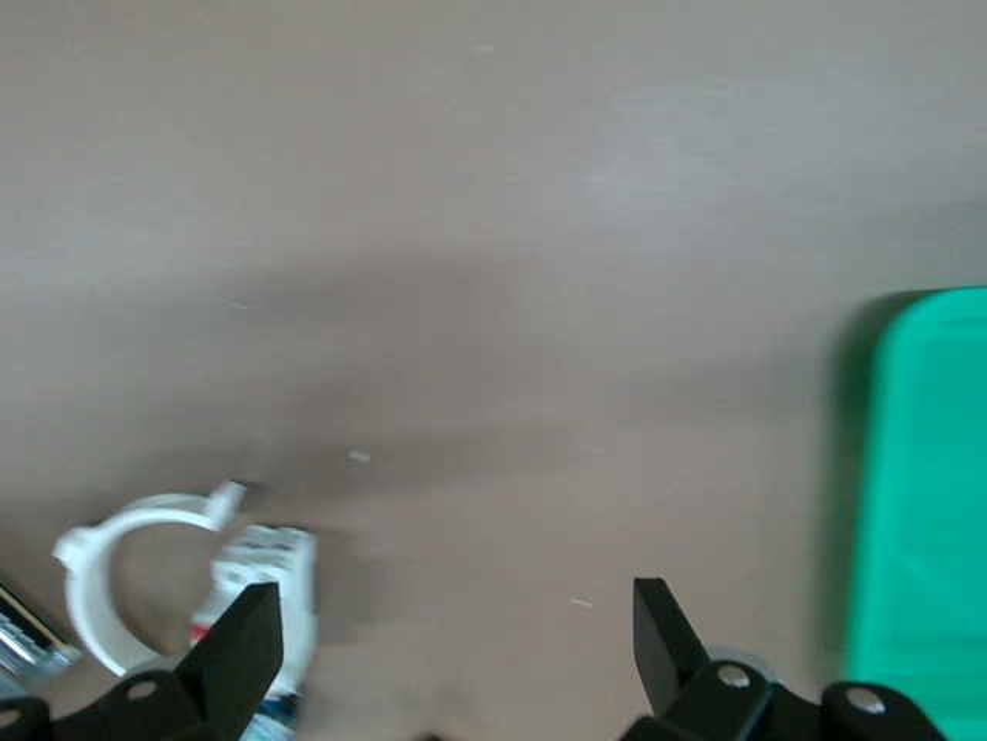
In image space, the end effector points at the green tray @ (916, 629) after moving down.
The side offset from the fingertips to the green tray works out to 267 mm right.
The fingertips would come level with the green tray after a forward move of 180 mm.
